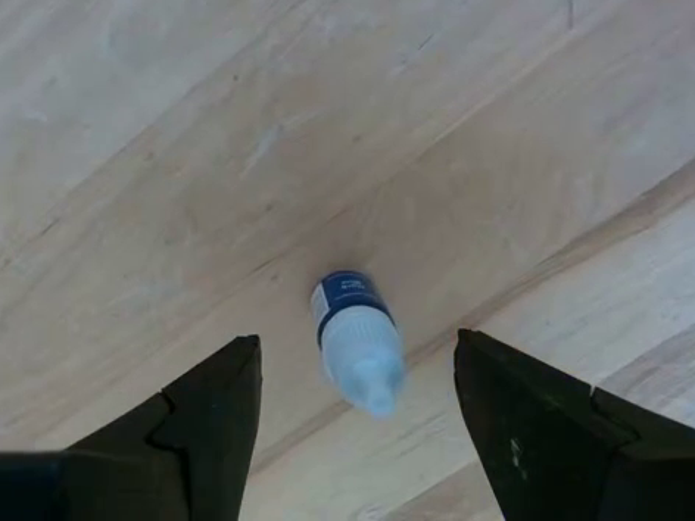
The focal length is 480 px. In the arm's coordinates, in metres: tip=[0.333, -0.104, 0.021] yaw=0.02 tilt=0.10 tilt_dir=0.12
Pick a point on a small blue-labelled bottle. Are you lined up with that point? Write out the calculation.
Small blue-labelled bottle: at (357, 340)
Going straight down, the gripper lands at: (354, 344)
Offset right in the picture ≈ -0.001 m
Offset up in the picture ≈ 0.005 m
Picture right, in the arm's axes = (cos(yaw), sin(yaw)) = (cos(0.02), sin(0.02)) = (1.000, 0.020)
Picture up, in the arm's axes = (-sin(yaw), cos(yaw)) = (-0.020, 1.000)
Move = offset right · picture right + offset up · picture up = -0.001 · (1.000, 0.020) + 0.005 · (-0.020, 1.000) = (-0.001, 0.005) m
Goal = tip + move = (0.333, -0.104) + (-0.001, 0.005) = (0.332, -0.099) m
Length of the move = √((-0.001)² + 0.005²) = 0.005 m
Lined up (within 0.02 m)? 0.005 < 0.02, so yes
